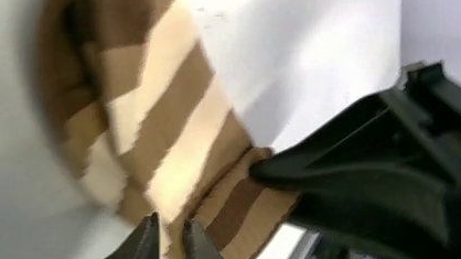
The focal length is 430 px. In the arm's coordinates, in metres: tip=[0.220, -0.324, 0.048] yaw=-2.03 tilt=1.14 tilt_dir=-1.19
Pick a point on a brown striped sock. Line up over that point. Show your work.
Brown striped sock: at (154, 140)
Spot straight below the gripper: (95, 212)
Gap right in the picture ≈ 0.027 m
Gap up in the picture ≈ 0.028 m
Picture right, in the arm's axes = (cos(yaw), sin(yaw)) = (cos(-2.03), sin(-2.03)) = (-0.443, -0.896)
Picture up, in the arm's axes = (-sin(yaw), cos(yaw)) = (0.896, -0.443)
Move = gap right × picture right + gap up × picture up = 0.027 × (-0.443, -0.896) + 0.028 × (0.896, -0.443) = (0.013, -0.037) m
Target = tip + move = (0.220, -0.324) + (0.013, -0.037) = (0.233, -0.361) m
Distance to move = √(0.013² + (-0.037)²) = 0.039 m
Lined up before moving (within 0.02 m)? 0.039 ≥ 0.02, so no
